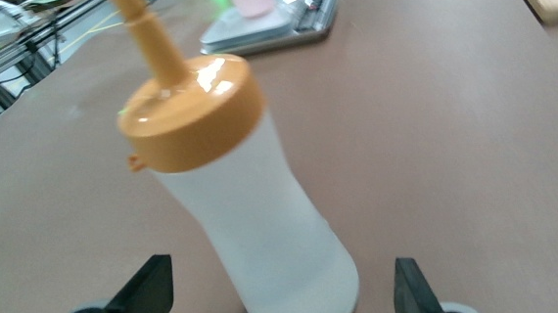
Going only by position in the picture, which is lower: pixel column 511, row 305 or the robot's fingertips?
In the picture, pixel column 511, row 305 appears lower than the robot's fingertips.
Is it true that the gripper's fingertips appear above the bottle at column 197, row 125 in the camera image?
No.
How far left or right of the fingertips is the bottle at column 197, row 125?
For the bottle: 0.027 metres to the left.
